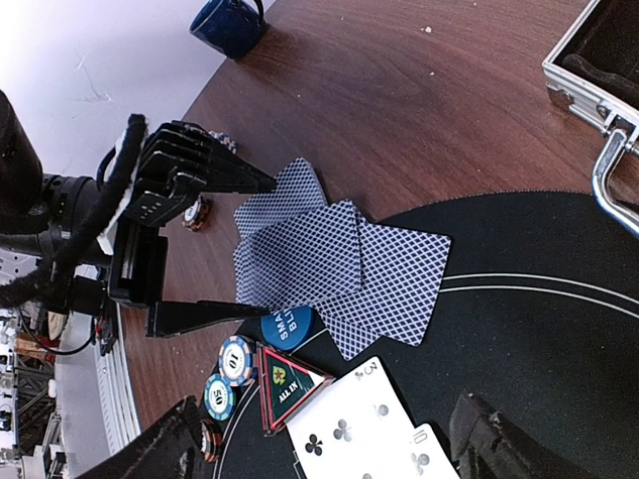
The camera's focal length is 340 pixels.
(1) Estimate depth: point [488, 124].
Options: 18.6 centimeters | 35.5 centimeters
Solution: 18.6 centimeters
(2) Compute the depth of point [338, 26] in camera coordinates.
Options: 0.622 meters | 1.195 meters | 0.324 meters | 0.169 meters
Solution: 0.324 meters
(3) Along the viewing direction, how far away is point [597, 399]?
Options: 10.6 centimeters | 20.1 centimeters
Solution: 10.6 centimeters
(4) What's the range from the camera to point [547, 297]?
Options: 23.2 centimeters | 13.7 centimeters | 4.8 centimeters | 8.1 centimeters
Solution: 13.7 centimeters
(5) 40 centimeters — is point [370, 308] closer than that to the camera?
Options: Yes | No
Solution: Yes
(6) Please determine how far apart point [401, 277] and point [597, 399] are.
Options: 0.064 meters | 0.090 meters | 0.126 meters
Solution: 0.126 meters
